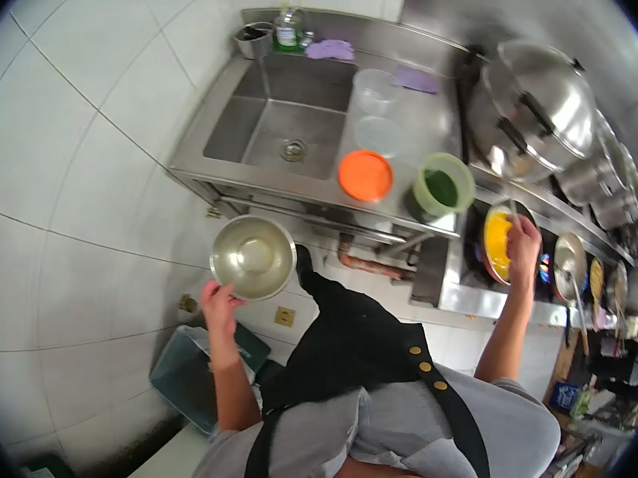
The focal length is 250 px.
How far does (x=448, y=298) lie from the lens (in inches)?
26.38

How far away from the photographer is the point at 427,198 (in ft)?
1.658

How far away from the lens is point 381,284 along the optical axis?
138.4cm

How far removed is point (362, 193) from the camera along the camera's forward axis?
25.70 inches

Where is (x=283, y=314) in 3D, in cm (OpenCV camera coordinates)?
(-20.1, 42.9, 135.0)

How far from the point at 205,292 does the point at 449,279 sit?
666mm

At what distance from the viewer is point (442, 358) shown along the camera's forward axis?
125.1cm

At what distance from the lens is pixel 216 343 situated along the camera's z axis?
391 mm

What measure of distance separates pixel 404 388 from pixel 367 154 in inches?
22.75

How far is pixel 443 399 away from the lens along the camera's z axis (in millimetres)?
188

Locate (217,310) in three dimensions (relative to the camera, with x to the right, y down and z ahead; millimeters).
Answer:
(-182, 130, 408)

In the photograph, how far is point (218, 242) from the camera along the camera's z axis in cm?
46.3

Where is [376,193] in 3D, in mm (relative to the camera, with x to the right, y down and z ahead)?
(157, -124, 653)

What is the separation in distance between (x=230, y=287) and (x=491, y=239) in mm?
725

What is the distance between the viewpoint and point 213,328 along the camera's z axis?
1.310 ft
